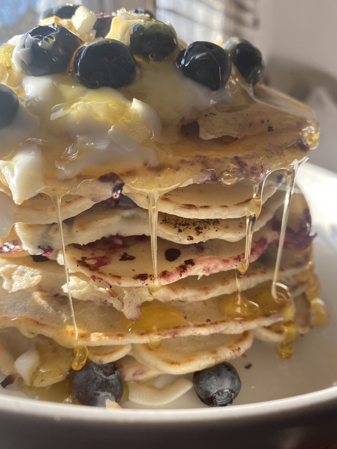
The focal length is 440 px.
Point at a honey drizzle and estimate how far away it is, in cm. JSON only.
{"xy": [290, 310], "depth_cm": 14.3}
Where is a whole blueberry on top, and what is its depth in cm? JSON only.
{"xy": [47, 50], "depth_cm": 11.1}
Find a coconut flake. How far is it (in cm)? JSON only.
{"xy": [157, 393], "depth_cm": 12.6}
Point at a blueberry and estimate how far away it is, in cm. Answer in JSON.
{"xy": [104, 64], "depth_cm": 10.9}
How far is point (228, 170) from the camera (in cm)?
11.7
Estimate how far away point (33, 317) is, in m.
0.127
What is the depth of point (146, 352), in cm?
12.7
